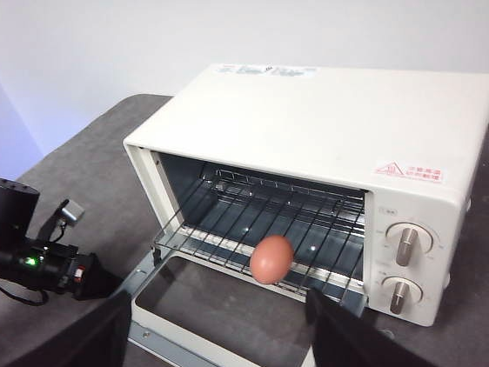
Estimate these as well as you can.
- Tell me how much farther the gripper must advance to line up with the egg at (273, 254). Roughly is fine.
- 11 inches
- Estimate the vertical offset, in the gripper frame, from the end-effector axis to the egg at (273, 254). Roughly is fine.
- 5 inches down
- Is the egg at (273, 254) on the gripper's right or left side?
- right
